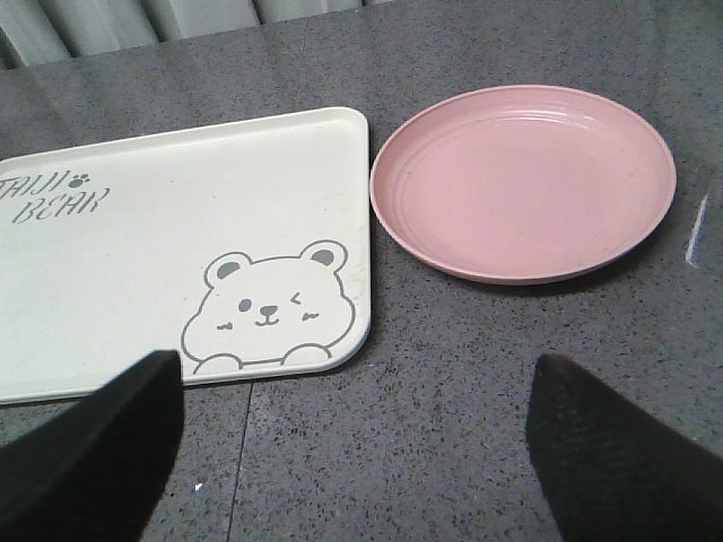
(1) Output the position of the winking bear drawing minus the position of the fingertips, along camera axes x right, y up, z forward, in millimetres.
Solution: (-52, -8, 253)
